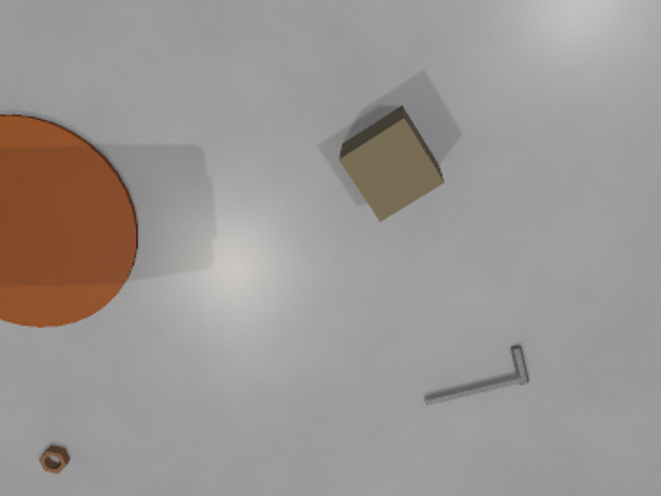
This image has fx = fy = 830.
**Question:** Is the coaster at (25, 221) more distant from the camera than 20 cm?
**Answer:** yes

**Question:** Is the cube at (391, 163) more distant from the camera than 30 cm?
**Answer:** yes

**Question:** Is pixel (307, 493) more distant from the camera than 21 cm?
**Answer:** yes

